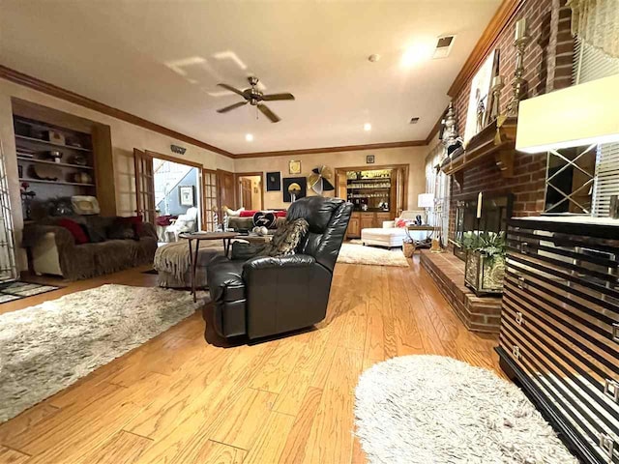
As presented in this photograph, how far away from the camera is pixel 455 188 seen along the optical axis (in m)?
3.96

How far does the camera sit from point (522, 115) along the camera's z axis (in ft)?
4.04

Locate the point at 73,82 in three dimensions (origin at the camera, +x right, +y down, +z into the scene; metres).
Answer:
(-3.12, -1.97, 3.47)

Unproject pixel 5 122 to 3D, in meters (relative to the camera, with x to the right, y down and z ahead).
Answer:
(-3.70, -1.34, 3.20)

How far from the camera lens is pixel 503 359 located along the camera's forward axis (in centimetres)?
145

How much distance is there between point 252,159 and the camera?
8023 millimetres

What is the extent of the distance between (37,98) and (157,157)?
1952 mm

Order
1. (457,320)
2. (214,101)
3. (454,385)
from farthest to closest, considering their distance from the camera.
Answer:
(214,101) > (457,320) > (454,385)

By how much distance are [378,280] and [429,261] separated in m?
0.80

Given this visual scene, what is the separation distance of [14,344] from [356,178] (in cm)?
754

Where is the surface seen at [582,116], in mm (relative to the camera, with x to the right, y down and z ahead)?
(1067, -451, 1026)

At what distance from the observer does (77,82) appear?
3.46m

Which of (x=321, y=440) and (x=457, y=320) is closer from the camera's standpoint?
(x=321, y=440)

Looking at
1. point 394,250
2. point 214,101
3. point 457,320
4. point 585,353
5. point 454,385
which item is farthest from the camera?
point 394,250

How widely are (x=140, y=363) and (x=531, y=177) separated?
9.59ft

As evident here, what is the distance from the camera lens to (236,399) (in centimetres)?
128

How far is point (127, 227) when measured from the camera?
4219 mm

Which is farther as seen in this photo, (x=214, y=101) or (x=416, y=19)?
(x=214, y=101)

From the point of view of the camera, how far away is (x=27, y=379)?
1412 millimetres

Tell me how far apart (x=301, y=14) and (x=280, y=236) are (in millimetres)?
1872

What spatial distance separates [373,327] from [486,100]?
243 cm

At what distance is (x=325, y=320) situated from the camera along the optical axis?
2178mm

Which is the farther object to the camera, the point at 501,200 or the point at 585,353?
the point at 501,200
